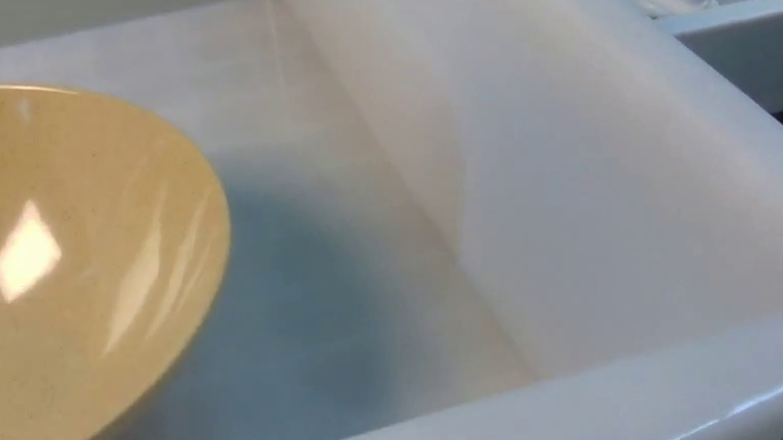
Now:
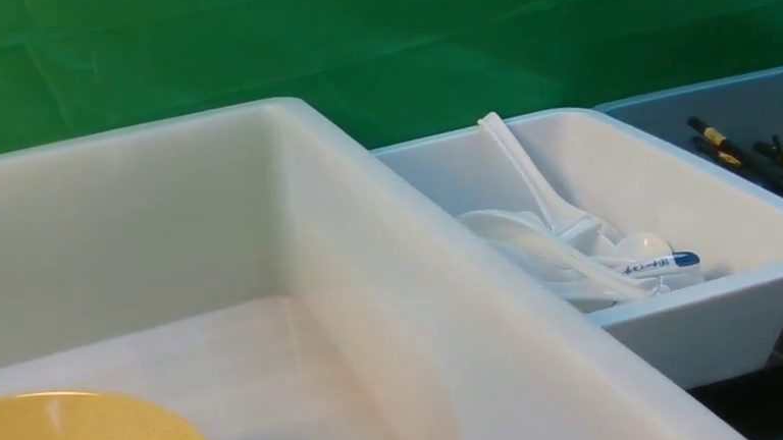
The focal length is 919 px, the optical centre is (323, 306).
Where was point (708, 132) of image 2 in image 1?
out of view
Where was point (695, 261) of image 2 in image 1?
out of view
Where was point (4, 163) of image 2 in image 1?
out of view
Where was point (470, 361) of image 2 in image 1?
[498, 75]
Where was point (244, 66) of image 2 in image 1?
out of view
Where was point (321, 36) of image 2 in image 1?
out of view
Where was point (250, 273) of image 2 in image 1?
out of view
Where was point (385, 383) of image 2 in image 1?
[387, 101]
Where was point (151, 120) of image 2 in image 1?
out of view
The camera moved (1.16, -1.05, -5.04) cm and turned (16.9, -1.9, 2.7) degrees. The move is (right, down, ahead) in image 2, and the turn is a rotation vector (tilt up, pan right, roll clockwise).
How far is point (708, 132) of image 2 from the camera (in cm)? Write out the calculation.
In image 1: out of view, so can't triangulate
Estimated depth ~ 73.7 cm
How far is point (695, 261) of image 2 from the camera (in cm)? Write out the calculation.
In image 1: out of view, so can't triangulate
Estimated depth ~ 55.7 cm
